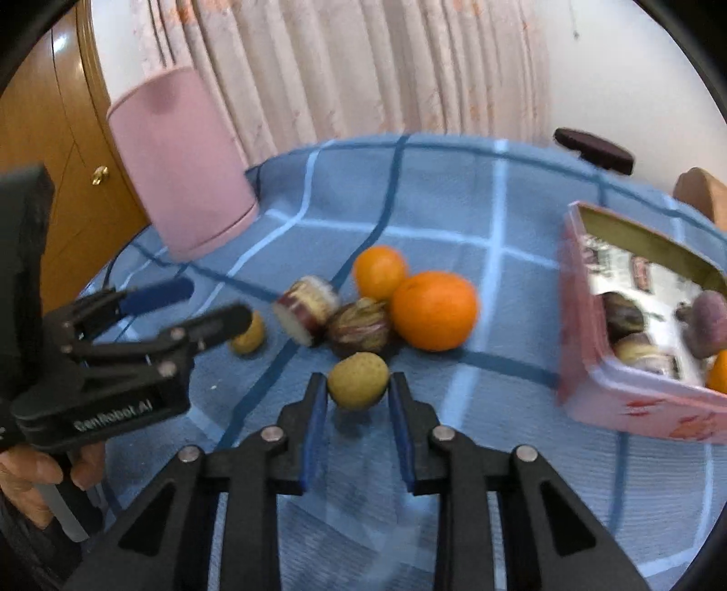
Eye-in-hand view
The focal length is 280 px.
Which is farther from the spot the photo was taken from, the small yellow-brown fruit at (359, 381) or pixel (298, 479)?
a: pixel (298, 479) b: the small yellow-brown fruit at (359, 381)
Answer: b
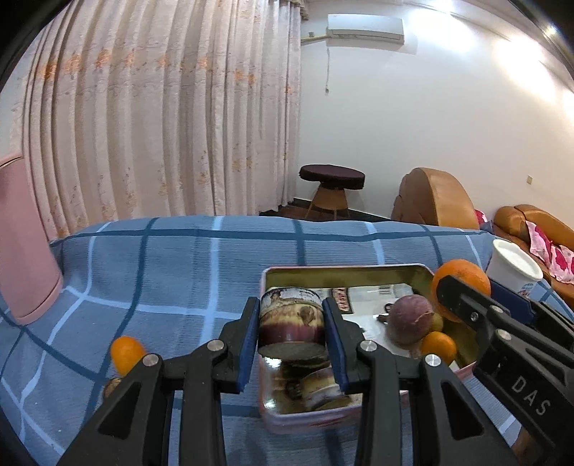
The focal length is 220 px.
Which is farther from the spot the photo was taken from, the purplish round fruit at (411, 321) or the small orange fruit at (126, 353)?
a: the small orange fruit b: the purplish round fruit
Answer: b
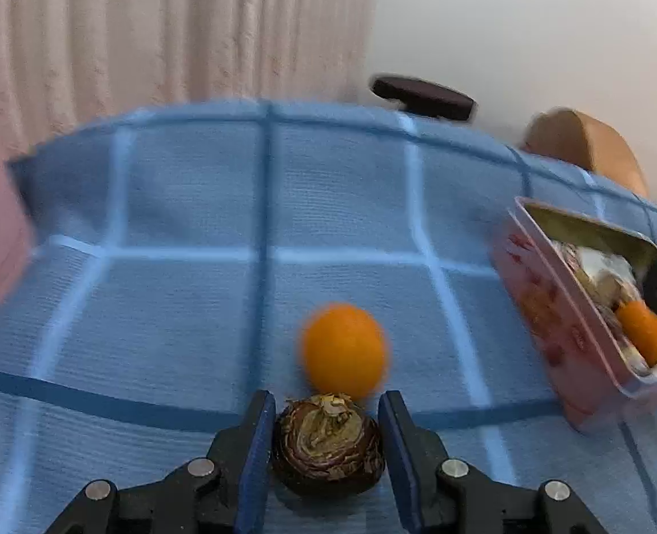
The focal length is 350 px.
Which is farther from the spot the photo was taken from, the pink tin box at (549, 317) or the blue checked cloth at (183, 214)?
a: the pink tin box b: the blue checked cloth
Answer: b
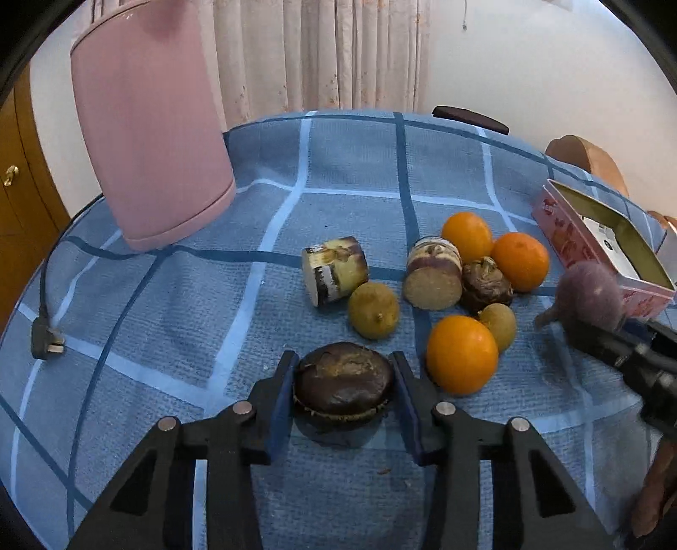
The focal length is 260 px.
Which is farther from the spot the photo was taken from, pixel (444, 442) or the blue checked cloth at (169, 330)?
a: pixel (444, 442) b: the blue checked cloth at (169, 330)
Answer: b
